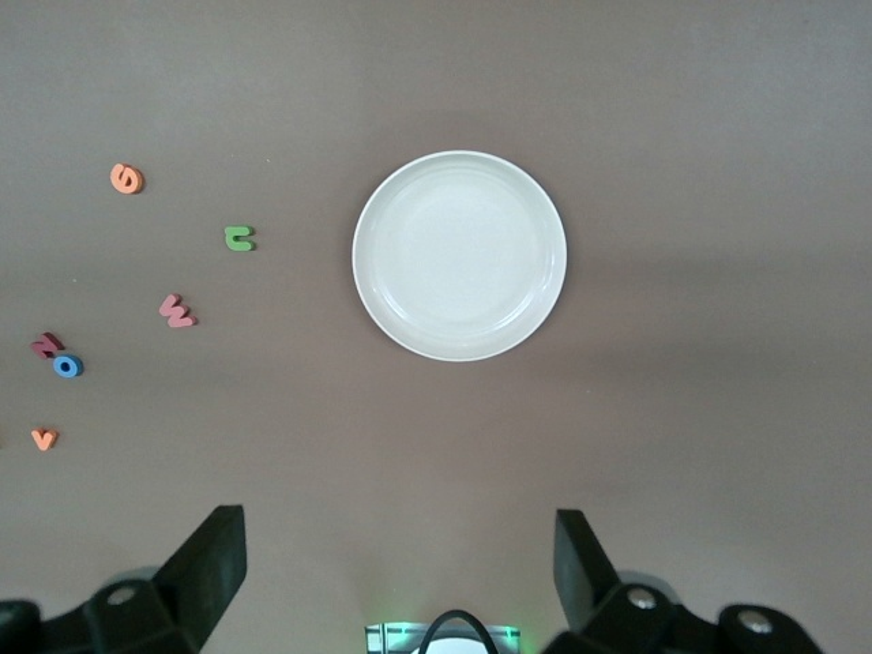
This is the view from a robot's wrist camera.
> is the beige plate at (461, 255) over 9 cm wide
yes
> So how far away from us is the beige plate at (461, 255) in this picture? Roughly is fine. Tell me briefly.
The beige plate at (461, 255) appears at a camera distance of 51 cm.
